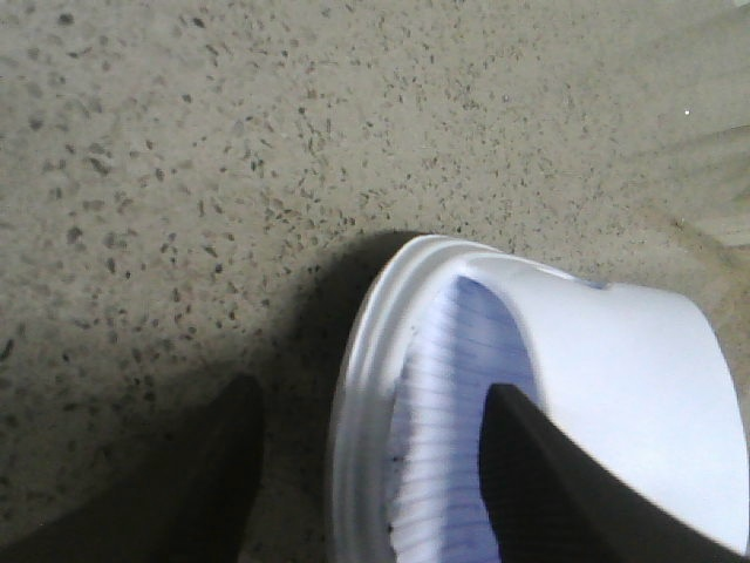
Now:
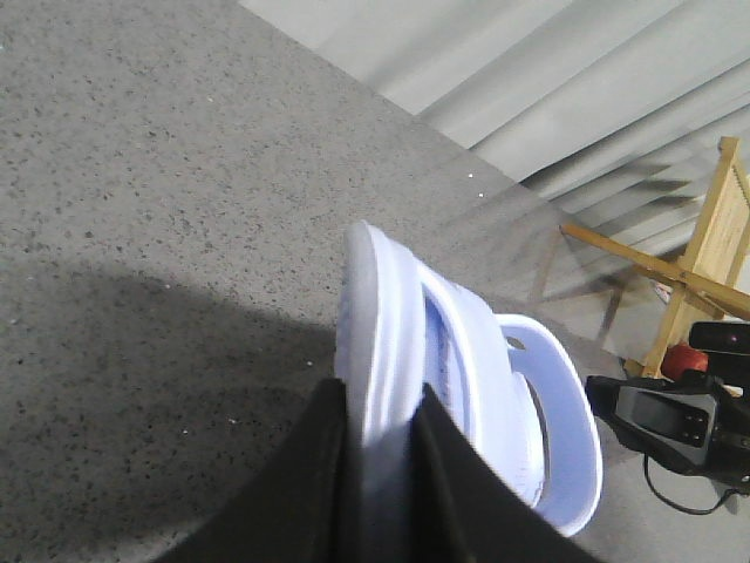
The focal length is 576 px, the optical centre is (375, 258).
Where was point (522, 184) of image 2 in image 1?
out of view
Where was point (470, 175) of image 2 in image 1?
out of view
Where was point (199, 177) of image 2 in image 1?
[580, 47]
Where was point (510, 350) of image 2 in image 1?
out of view
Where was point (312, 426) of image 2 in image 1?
on the gripper
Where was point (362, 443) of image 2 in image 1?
moved
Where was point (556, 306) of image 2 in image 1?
out of view
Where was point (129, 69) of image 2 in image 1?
out of view
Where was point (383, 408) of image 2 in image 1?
moved
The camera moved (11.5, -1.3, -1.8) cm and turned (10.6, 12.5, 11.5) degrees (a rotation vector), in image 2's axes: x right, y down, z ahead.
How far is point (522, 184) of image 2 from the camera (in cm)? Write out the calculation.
Same point in image 1: out of view, so can't triangulate
Depth by eye ~ 87.1 cm
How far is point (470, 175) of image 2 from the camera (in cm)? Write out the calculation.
Same point in image 1: out of view, so can't triangulate
Depth by eye ~ 69.0 cm
